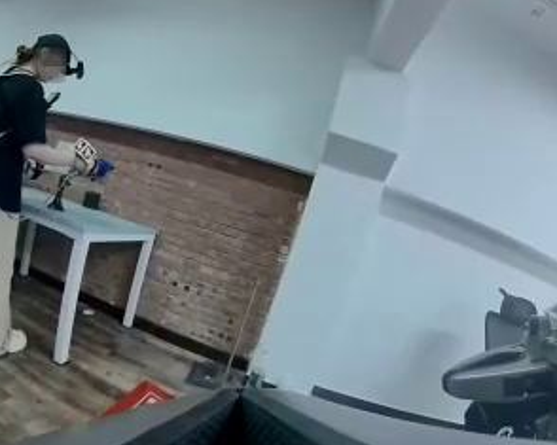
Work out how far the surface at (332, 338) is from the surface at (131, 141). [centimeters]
About 197.7 centimeters

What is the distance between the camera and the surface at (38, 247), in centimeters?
About 189.1 centimeters

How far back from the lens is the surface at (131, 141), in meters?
About 1.962 meters

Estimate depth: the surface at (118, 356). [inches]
About 55.4 inches

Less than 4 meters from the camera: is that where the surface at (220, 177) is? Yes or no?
Yes

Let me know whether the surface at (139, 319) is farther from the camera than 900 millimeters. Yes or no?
Yes

